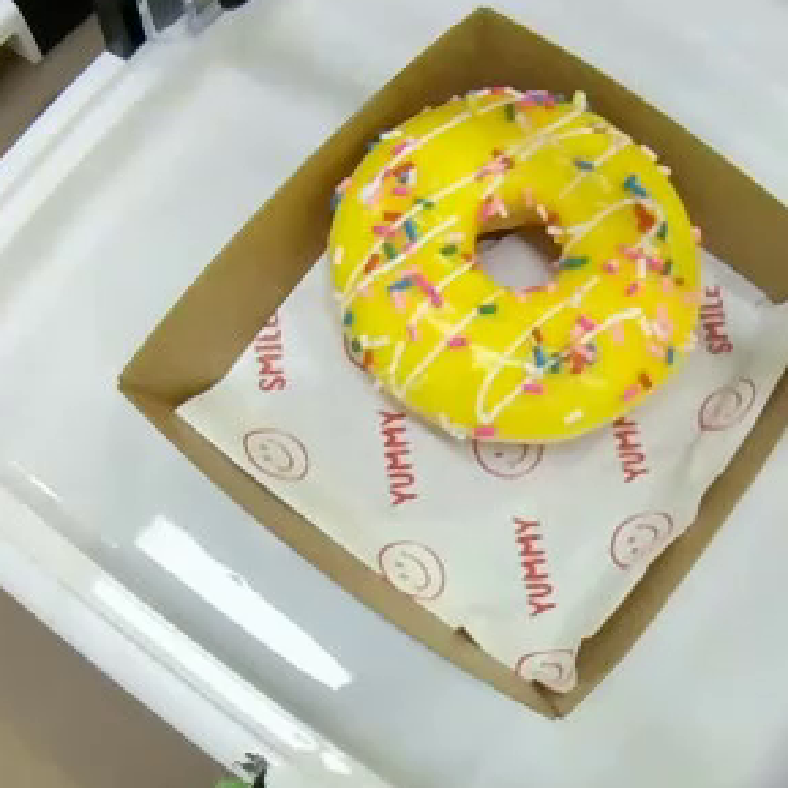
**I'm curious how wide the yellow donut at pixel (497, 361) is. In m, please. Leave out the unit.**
0.089

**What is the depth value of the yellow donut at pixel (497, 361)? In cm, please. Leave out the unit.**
22.5

